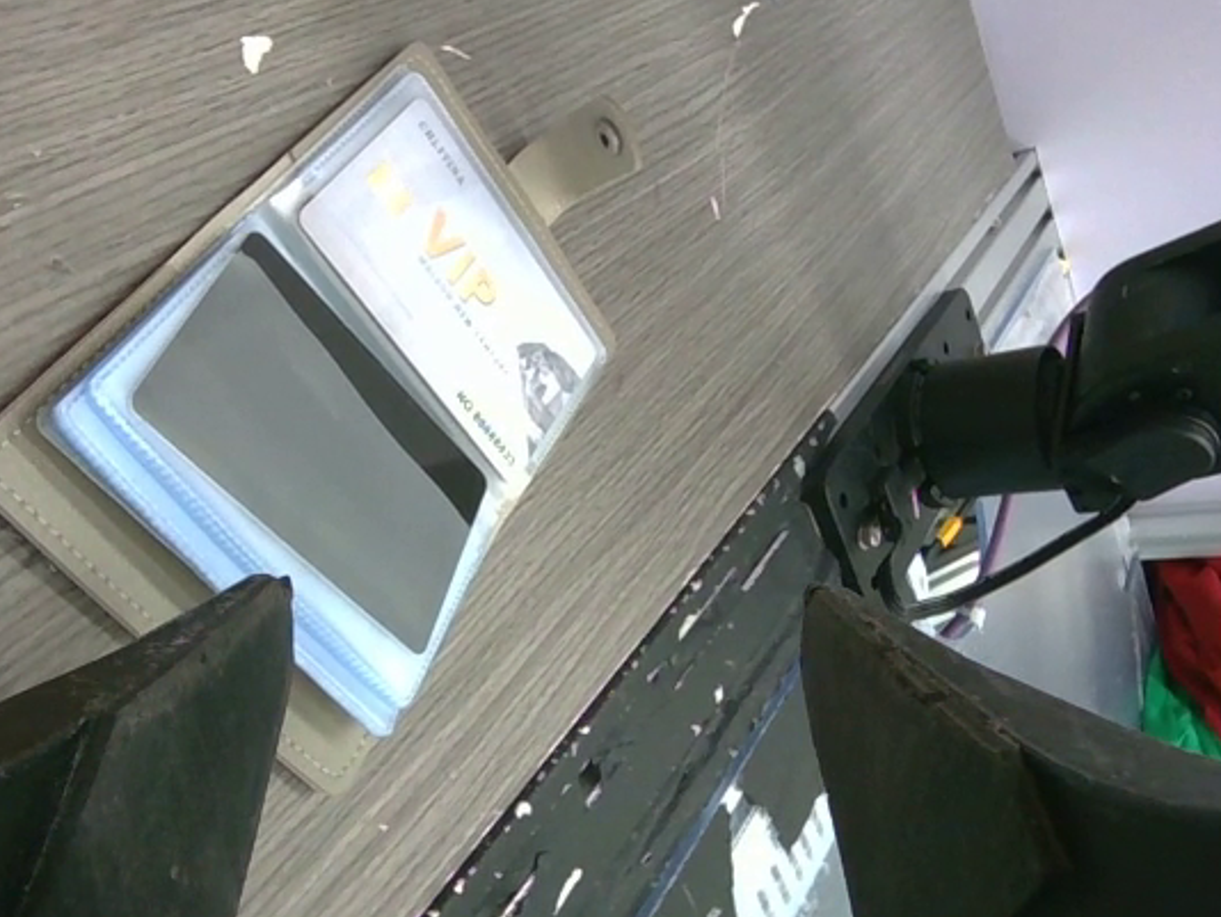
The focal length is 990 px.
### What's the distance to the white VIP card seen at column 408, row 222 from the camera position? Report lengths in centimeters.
23.8 cm

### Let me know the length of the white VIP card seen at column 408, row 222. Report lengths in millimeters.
85 mm

